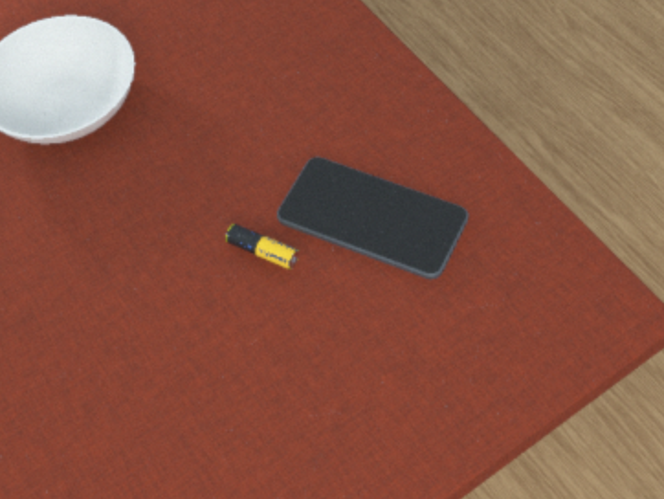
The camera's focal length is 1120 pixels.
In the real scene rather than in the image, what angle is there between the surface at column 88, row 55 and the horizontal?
41 degrees

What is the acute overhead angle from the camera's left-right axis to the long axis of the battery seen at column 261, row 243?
29 degrees

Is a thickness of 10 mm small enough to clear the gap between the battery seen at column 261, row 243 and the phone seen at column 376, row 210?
Yes

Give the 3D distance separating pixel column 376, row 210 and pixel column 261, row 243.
107 mm

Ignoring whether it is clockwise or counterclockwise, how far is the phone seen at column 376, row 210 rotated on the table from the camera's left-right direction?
26 degrees

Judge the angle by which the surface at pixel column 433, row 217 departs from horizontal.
0 degrees

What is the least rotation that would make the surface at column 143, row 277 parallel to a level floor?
0 degrees

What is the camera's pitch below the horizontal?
58 degrees

